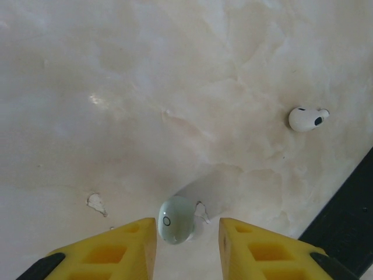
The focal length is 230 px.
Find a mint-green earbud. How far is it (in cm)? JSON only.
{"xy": [176, 219], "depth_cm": 9.4}
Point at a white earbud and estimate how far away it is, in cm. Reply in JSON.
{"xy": [306, 118], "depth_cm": 11.7}
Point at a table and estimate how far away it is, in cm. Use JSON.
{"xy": [116, 87], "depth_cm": 8.2}
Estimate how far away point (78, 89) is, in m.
0.08
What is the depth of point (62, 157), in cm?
8.0
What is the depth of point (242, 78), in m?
0.11
